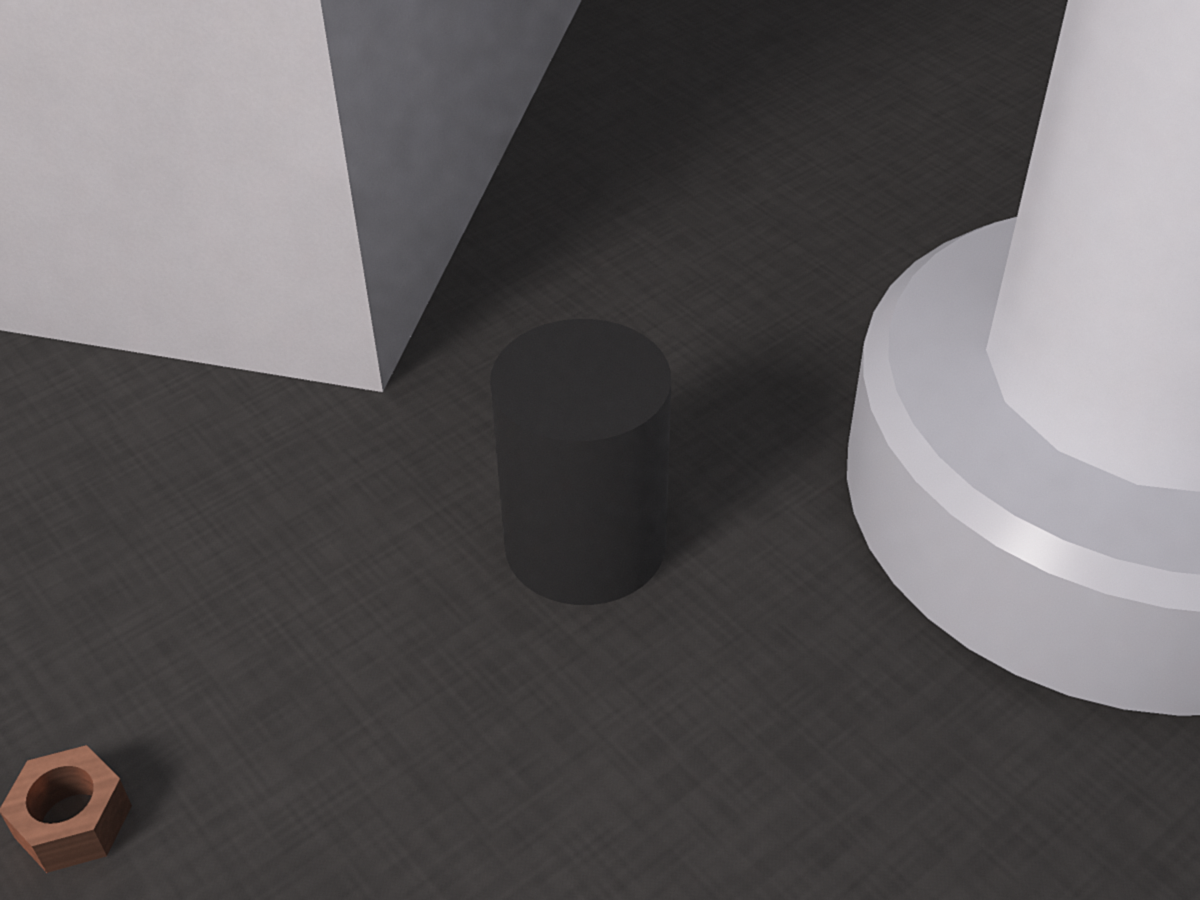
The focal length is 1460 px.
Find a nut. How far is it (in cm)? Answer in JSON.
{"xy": [56, 786], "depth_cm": 23.6}
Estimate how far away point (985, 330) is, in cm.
26.6
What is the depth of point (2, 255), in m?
0.306
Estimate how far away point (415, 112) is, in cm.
29.9
